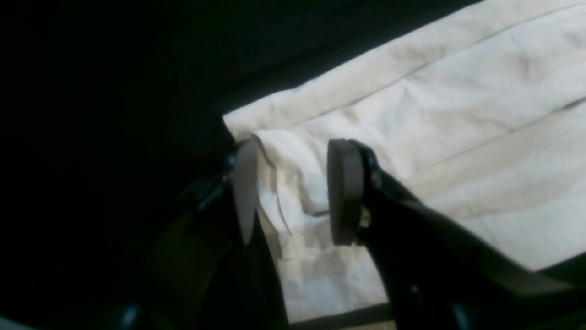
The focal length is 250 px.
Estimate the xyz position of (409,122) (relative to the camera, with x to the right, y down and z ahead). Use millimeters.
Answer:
(78, -32, 174)

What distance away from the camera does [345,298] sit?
186 mm

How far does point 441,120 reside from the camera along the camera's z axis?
17.1cm

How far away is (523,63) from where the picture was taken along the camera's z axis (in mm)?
163

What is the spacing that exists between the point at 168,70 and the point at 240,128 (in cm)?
7.6

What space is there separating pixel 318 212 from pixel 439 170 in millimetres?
89

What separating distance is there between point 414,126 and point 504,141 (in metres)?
0.059

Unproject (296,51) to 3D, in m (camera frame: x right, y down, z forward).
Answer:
(-0.001, -0.086, 0.184)

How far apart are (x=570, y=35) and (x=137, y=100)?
314 mm

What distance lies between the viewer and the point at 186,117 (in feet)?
0.646

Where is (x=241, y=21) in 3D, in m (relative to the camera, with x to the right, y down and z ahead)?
(-0.043, -0.111, 0.189)

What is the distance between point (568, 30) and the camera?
0.515 ft

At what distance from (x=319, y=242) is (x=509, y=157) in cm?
14.2

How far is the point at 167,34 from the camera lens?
0.198 m

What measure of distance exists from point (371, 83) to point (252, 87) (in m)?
0.088

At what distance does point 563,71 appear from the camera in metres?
0.158

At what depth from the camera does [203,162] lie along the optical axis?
196 millimetres

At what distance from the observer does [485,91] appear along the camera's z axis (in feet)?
0.548
